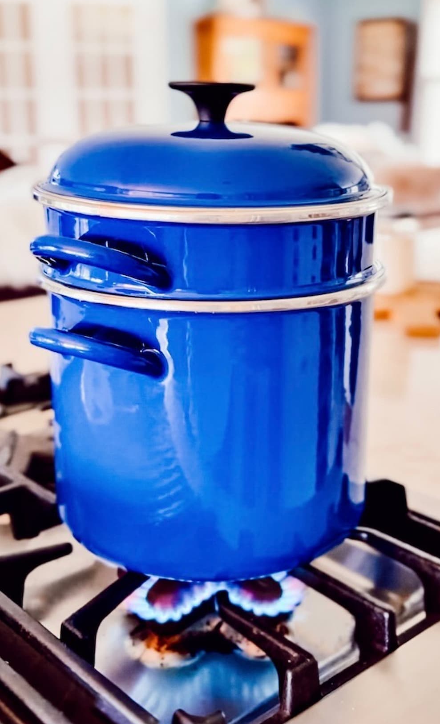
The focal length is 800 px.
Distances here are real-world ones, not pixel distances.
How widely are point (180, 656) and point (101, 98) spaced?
5458 mm

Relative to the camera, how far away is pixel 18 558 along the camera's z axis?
19.6 inches

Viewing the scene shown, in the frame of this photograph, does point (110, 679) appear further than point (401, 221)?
No

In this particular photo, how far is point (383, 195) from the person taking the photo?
451mm

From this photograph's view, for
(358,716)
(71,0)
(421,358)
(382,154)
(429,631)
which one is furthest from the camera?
(71,0)

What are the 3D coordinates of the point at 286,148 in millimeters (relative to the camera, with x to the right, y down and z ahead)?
(36, -114, 428)

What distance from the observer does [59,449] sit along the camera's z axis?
49cm

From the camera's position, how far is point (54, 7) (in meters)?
5.22

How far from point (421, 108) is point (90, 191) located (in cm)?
618

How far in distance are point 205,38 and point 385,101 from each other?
5.29 feet

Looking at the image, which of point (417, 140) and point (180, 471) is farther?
point (417, 140)

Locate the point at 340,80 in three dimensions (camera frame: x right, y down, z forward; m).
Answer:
(0.99, -2.31, 6.57)

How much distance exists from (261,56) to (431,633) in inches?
223

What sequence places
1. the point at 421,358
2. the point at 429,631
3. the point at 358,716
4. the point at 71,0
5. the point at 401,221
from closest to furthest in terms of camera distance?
the point at 358,716
the point at 429,631
the point at 421,358
the point at 401,221
the point at 71,0

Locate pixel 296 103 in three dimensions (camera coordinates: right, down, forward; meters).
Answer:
(0.57, -1.92, 5.94)

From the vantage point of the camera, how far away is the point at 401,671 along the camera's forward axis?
43 centimetres

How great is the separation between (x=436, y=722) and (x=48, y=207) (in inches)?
13.3

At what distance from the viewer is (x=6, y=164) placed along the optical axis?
4.81 m

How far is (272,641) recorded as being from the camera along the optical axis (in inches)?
16.4

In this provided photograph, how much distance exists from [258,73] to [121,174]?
18.5ft

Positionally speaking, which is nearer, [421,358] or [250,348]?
[250,348]

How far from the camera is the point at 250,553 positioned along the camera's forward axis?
44 cm

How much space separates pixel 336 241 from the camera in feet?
1.38
